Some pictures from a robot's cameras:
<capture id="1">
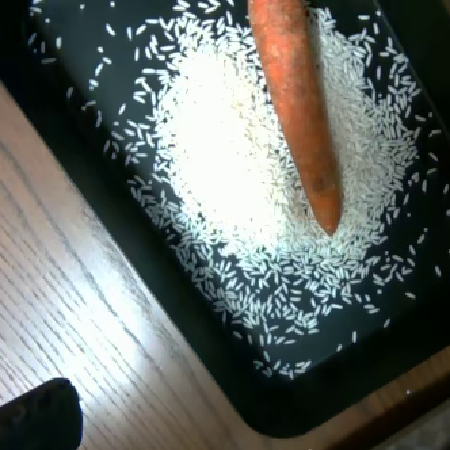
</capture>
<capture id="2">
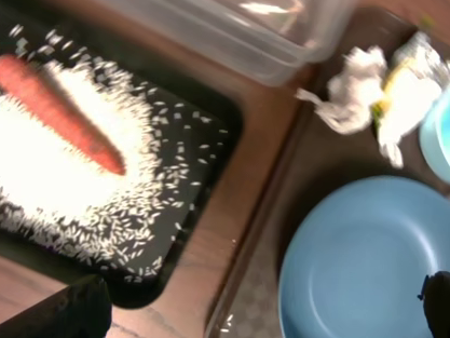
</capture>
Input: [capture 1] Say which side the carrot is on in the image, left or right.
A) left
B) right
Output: B)
